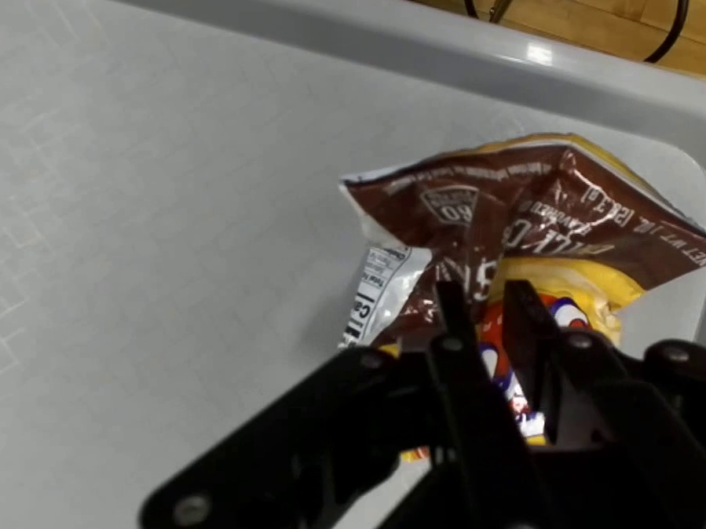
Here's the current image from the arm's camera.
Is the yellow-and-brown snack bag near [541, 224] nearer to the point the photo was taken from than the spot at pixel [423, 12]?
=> Yes.
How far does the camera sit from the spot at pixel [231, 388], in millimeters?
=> 216 millimeters.
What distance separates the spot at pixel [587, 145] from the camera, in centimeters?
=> 15.7 centimeters.
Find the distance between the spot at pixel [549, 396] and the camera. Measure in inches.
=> 4.9 inches.
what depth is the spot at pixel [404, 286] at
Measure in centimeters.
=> 19.3 centimeters.
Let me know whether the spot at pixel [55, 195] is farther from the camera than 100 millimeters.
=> Yes.
